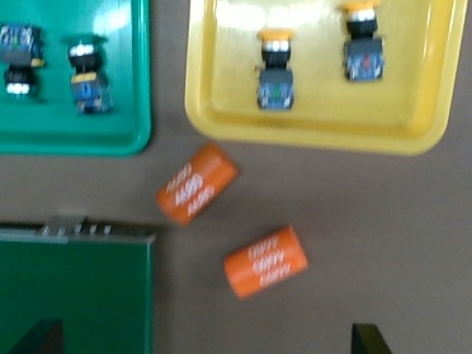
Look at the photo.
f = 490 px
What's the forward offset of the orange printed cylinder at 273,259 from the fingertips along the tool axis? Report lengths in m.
0.340 m
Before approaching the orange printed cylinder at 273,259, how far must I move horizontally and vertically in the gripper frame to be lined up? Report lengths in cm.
Right 4.4 cm, down 8.7 cm
